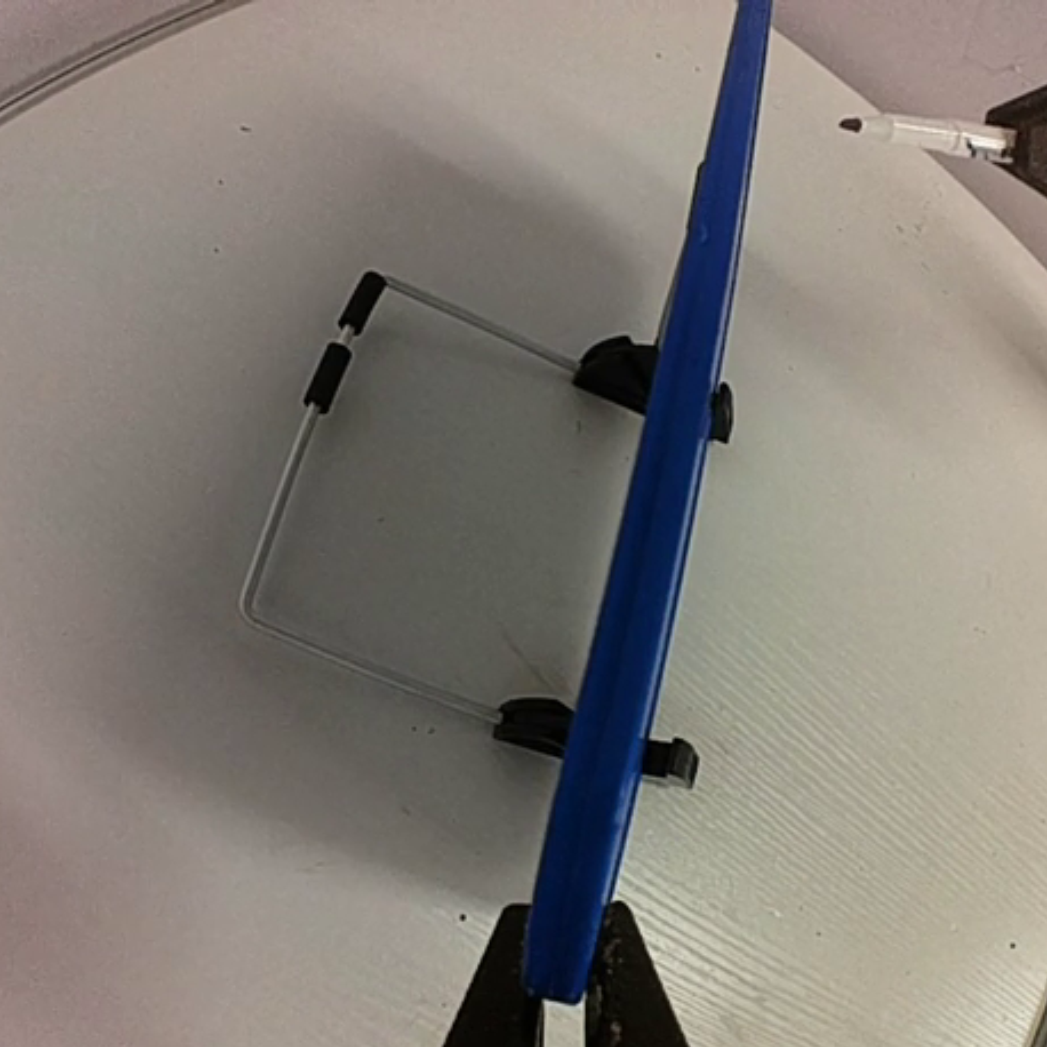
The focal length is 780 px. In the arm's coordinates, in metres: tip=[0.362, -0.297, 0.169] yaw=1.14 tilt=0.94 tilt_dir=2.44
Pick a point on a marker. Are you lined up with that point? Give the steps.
Marker: pixel (940, 136)
Where the gripper would land if lowered straight down: (399, 896)
Error right in the picture ≈ 0.088 m
Error up in the picture ≈ 0.172 m
Picture right, in the arm's axes = (cos(yaw), sin(yaw)) = (cos(1.14), sin(1.14)) = (0.418, 0.909)
Picture up, in the arm's axes = (-sin(yaw), cos(yaw)) = (-0.909, 0.418)
Move = error right × picture right + error up × picture up = 0.088 × (0.418, 0.909) + 0.172 × (-0.909, 0.418) = (-0.120, 0.152) m
Goal = tip + move = (0.362, -0.297) + (-0.120, 0.152) = (0.242, -0.145) m
Length of the move = √((-0.120)² + 0.152²) = 0.194 m
Lined up (within 0.02 m)? 0.194 ≥ 0.02, so no
